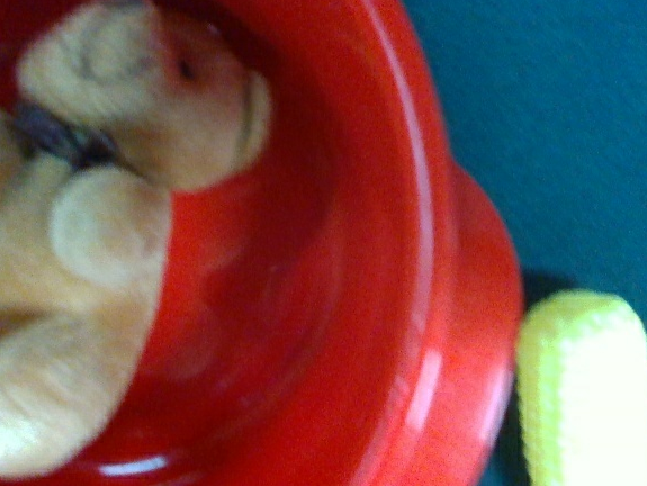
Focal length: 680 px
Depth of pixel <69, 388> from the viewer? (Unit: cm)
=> 14.5cm.
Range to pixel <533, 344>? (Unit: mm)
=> 182mm.
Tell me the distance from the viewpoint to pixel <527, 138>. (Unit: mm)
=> 203mm.
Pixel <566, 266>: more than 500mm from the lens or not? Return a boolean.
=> False
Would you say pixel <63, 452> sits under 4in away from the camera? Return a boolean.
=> False
